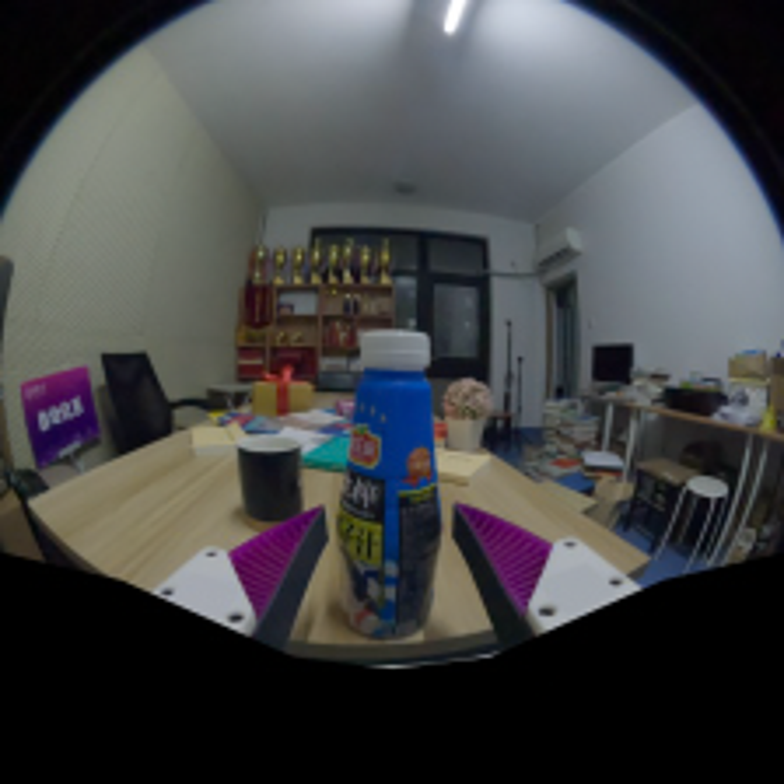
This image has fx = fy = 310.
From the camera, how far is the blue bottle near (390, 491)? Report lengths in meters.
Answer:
0.152
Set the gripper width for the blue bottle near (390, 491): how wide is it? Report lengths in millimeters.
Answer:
47
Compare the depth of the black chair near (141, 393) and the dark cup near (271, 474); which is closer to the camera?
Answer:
dark cup
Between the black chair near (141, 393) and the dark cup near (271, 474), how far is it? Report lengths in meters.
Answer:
1.662
